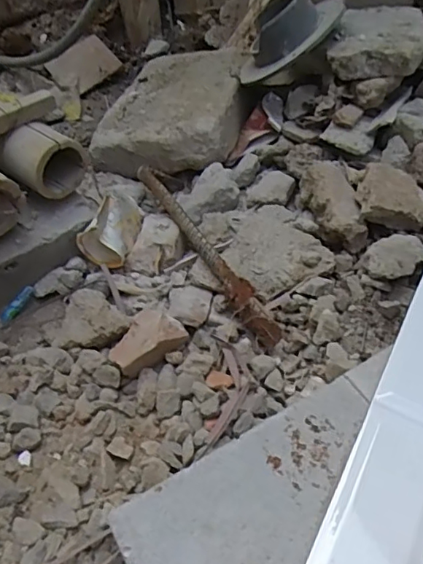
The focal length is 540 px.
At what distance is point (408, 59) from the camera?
25.71 inches

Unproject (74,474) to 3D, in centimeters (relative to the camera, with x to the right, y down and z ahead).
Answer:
(-12.3, 17.3, 49.0)

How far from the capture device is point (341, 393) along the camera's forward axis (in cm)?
46.4

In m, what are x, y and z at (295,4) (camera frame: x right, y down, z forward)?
(0.106, -0.351, 0.668)

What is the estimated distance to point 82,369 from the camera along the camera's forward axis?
22.41 inches

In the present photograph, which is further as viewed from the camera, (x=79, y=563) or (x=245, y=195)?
(x=245, y=195)

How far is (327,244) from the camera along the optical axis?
2.077 feet

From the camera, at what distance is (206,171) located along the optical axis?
27.73 inches

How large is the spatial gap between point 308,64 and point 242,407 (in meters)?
0.47

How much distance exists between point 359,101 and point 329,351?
34.5 centimetres

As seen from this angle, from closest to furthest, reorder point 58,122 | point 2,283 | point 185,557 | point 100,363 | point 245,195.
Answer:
1. point 185,557
2. point 100,363
3. point 2,283
4. point 245,195
5. point 58,122

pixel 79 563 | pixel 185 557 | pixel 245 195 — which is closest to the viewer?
pixel 185 557

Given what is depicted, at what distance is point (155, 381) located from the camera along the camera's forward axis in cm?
55.0

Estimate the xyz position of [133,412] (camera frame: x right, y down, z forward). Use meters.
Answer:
(-0.079, 0.130, 0.544)

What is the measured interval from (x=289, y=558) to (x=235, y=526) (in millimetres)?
42

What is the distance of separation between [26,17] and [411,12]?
0.73 meters

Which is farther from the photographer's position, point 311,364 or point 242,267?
point 242,267

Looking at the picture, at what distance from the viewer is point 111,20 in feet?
3.26

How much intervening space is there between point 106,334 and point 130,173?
0.920 ft

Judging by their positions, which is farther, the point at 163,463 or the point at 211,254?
the point at 211,254

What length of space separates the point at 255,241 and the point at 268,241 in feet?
0.05

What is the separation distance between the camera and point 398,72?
67.0 centimetres

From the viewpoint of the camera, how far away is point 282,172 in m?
0.70
